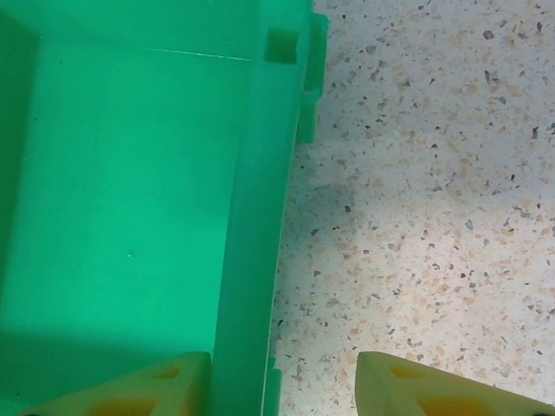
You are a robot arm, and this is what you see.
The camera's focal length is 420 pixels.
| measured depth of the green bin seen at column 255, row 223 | 7.2 cm |
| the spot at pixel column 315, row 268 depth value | 15.6 cm |
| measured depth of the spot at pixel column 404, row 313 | 15.2 cm |
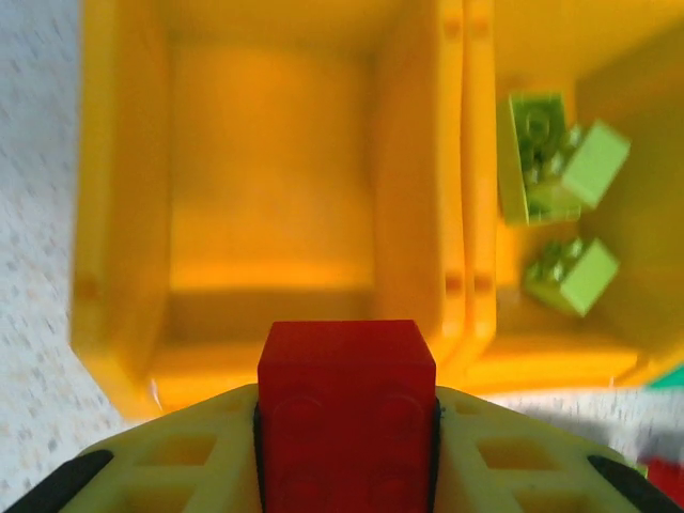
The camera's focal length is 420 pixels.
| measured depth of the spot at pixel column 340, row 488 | 7.7 cm |
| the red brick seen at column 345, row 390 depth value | 7.5 cm |
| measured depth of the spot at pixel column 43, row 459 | 18.3 cm |
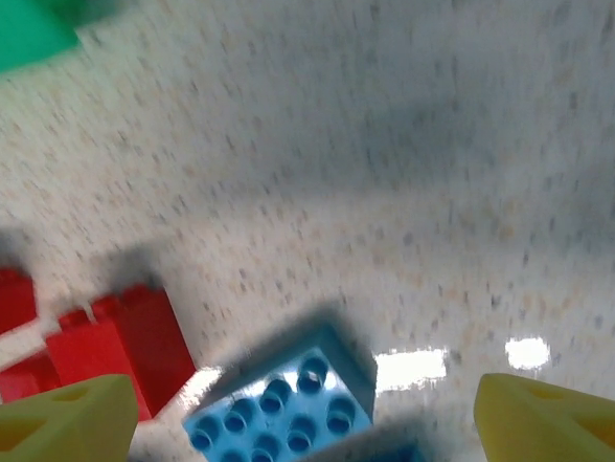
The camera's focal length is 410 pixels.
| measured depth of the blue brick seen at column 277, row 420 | 13.8 cm |
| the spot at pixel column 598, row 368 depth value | 13.1 cm |
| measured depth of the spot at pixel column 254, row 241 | 14.8 cm |
